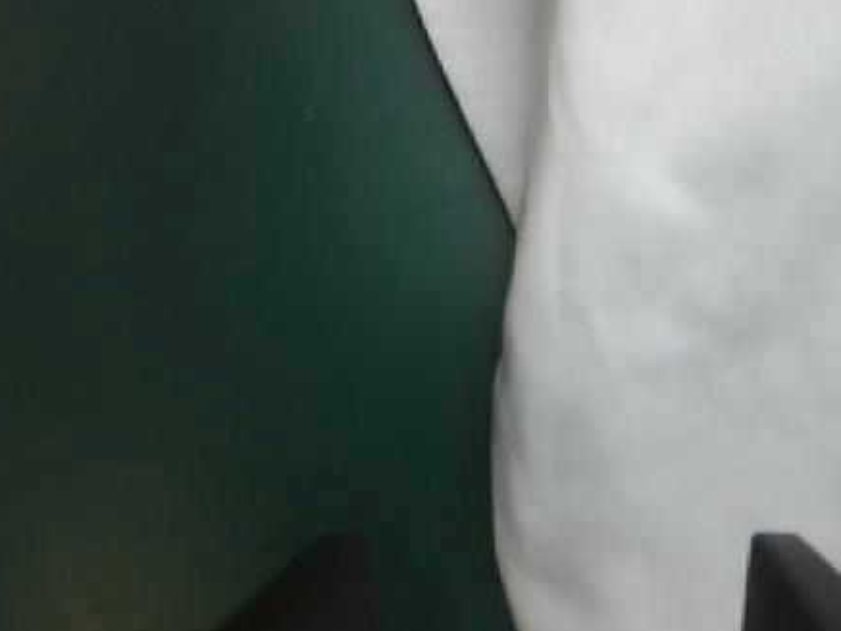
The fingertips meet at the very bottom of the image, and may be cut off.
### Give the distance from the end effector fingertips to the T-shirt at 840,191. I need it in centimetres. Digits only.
11.3

